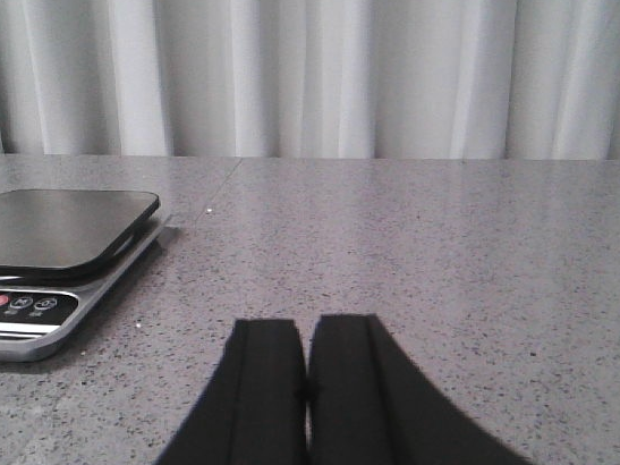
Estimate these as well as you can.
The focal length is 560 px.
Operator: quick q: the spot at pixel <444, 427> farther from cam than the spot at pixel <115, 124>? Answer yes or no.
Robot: no
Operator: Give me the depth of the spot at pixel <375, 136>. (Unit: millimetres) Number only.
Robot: 737
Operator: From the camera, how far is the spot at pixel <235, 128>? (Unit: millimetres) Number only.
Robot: 739
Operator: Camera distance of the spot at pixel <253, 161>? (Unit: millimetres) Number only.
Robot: 717
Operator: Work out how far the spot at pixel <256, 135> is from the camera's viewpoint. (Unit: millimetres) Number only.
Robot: 733
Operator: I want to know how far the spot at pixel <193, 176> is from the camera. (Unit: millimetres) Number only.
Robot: 651
